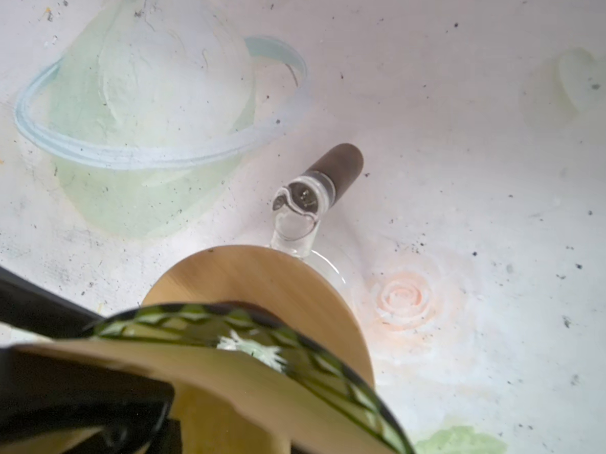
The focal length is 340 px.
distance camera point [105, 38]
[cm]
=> 27.7 cm
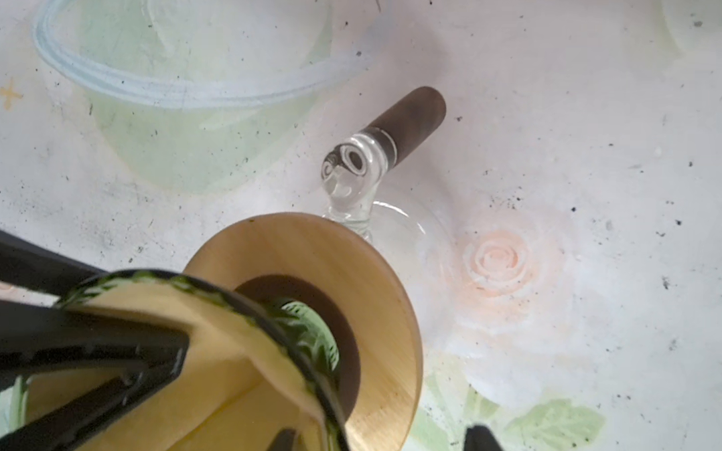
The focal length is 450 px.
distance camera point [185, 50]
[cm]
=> 30.9 cm
